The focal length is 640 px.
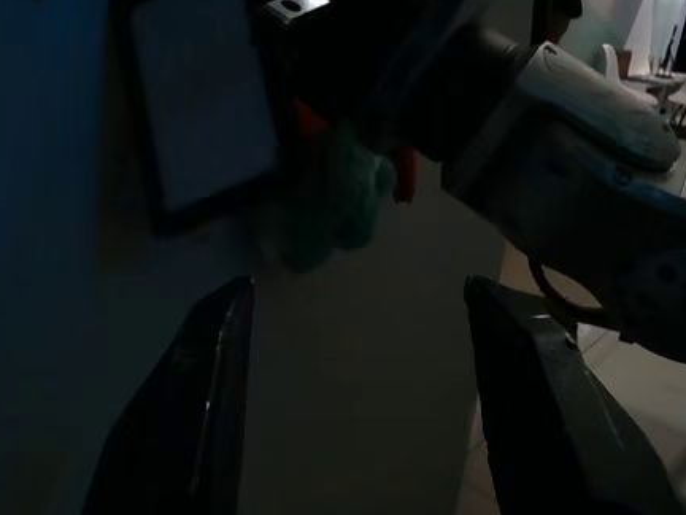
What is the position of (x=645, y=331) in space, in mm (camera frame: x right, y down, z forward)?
(89, 22, 192)

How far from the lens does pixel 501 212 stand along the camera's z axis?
0.203 m

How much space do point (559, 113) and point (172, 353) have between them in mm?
142

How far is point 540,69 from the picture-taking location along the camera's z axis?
0.186 metres

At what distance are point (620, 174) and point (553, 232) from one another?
2.6 centimetres

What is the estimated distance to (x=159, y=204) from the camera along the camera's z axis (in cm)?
24.2

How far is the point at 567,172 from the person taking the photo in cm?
18.5

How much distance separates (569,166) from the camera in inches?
7.25

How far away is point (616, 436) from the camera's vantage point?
0.071 meters

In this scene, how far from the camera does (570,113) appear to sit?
183 mm

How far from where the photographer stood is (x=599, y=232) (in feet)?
0.616

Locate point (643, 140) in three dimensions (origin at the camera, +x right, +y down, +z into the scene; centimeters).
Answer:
(8.4, -3.3, 18.0)

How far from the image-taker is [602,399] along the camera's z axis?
76 millimetres

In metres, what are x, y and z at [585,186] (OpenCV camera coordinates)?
(0.069, -0.020, 0.183)

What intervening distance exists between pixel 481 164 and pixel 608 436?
0.137 metres

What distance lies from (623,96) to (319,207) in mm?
126

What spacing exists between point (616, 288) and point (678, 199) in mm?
32
